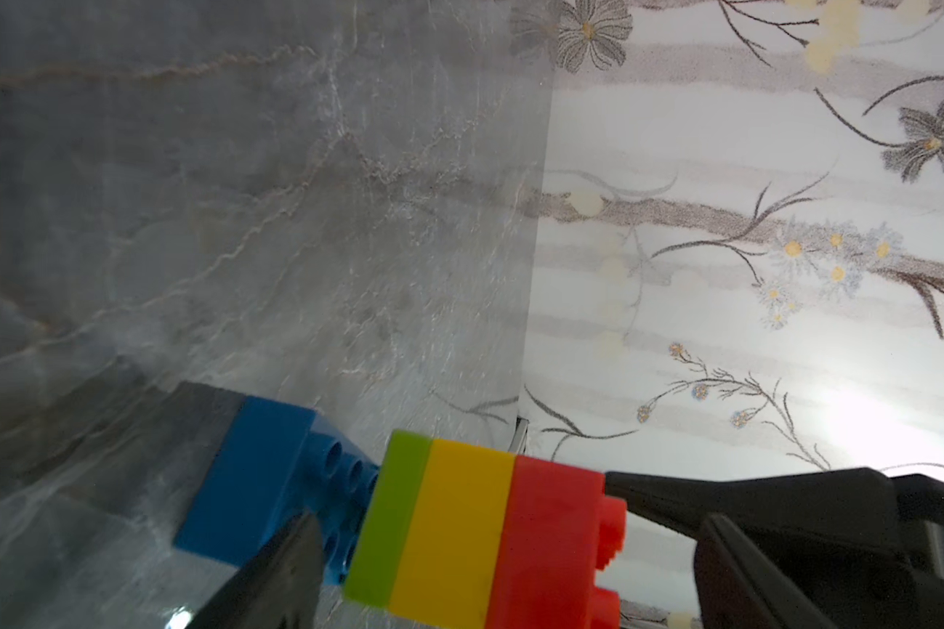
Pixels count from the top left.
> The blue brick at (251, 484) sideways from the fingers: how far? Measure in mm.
55 mm to the left.
